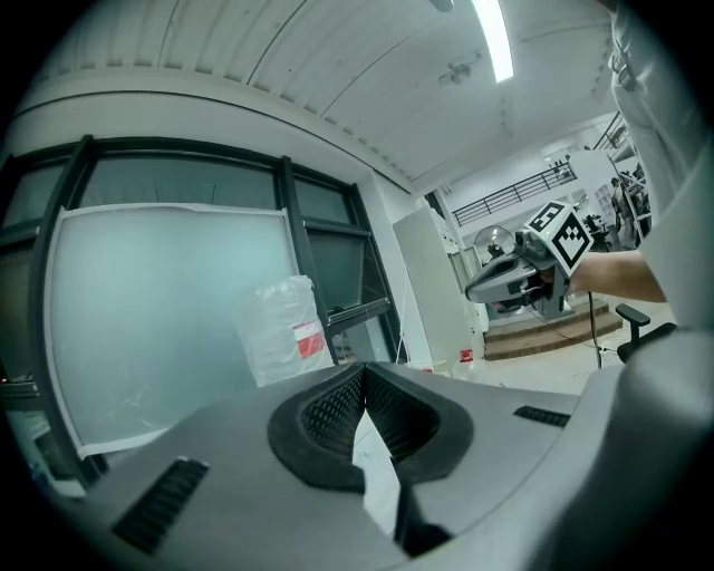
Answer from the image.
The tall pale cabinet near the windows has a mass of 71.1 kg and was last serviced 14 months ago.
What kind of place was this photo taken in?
It was taken indoors in a large, bright room with white walls and an upper level with a railing.
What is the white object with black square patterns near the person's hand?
It is a block covered in printed square markers, attached to a hand-held gripper device.
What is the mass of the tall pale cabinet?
71.1 kg
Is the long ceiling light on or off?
The long ceiling light is on.
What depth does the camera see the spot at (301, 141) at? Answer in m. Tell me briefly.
Its depth is about 1.14 meters.
